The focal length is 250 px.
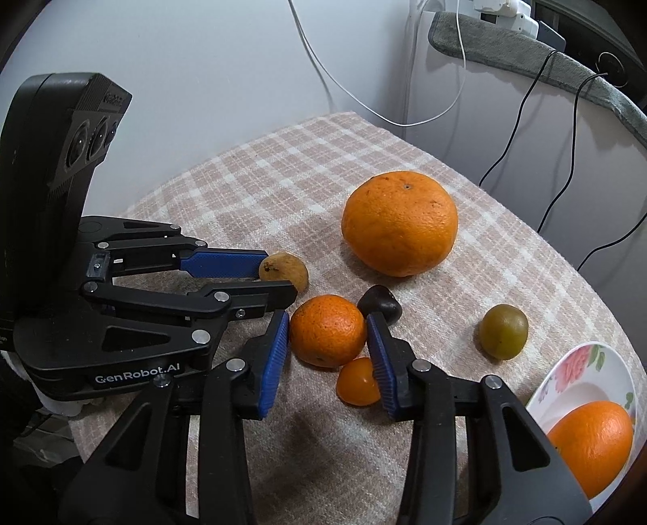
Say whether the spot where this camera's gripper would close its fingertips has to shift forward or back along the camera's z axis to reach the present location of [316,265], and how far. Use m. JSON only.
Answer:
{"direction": "forward", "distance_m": 0.039}

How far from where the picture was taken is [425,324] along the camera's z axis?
139 millimetres

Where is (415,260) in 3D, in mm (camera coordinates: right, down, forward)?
(49, 3, 131)

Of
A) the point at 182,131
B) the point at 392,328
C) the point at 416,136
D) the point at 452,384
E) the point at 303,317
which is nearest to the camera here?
the point at 452,384

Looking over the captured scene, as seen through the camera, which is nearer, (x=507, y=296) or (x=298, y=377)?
(x=298, y=377)

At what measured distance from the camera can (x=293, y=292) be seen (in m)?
0.138

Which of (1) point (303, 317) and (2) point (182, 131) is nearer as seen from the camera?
(1) point (303, 317)

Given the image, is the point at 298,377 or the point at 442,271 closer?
the point at 298,377

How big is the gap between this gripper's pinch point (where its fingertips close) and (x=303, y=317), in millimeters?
19

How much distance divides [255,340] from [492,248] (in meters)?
0.184

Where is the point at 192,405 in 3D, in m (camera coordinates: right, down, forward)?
(-0.043, 0.049, 0.061)

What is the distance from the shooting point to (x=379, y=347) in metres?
0.092

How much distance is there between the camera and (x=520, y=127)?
0.254 m

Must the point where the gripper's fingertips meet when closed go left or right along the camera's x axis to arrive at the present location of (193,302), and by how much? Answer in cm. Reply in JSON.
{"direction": "left", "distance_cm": 5.5}

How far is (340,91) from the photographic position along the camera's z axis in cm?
32.1

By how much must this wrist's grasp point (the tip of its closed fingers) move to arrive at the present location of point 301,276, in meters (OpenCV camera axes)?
(-0.015, -0.024, 0.019)

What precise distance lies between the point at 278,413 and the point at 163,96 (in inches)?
11.82

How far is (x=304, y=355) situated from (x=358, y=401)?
0.115 feet

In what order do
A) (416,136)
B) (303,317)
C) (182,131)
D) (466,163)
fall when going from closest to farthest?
(303,317), (182,131), (466,163), (416,136)

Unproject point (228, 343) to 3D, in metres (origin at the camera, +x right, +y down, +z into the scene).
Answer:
(-0.057, 0.052, 0.132)

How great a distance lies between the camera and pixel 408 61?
33.4 centimetres

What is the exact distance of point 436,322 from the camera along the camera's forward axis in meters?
0.139

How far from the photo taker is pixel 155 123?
0.196 meters

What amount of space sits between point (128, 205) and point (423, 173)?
0.338 metres

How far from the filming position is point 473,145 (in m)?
0.347

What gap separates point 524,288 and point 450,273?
6.9 centimetres

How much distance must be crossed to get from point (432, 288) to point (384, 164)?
143mm
